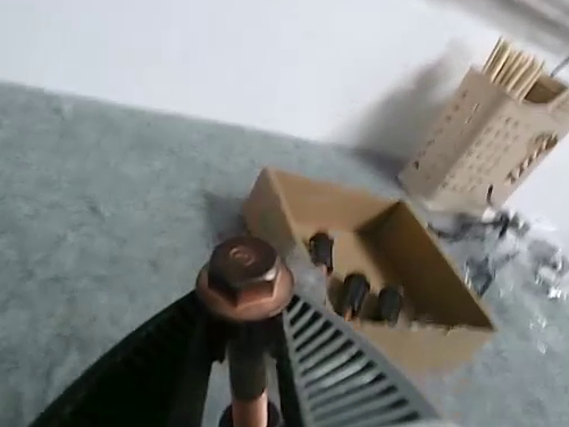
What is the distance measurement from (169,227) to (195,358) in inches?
10.44

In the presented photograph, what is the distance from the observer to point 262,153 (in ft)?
1.67

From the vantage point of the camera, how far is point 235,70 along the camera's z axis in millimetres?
522

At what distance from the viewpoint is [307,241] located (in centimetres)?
43.1

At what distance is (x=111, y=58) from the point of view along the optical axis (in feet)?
1.49

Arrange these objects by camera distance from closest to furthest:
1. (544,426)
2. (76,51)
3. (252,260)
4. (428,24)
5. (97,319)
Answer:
1. (252,260)
2. (97,319)
3. (544,426)
4. (76,51)
5. (428,24)

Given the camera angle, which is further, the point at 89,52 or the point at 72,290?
the point at 89,52

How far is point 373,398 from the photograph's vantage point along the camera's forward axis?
0.09m

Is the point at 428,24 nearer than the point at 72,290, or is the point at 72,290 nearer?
the point at 72,290

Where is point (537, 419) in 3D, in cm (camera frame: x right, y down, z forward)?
(17.9, 14.6, 37.2)

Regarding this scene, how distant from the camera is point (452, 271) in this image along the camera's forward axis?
405 mm

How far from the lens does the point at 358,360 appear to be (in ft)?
0.33

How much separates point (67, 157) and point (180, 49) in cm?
16.8

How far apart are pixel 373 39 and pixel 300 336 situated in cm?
52.1

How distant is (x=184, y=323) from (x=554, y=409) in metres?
0.38

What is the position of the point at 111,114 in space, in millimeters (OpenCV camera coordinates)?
(-151, -87, 442)

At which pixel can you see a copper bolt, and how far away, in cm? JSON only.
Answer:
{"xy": [242, 276], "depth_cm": 11.4}

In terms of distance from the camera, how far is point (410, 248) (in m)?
0.44
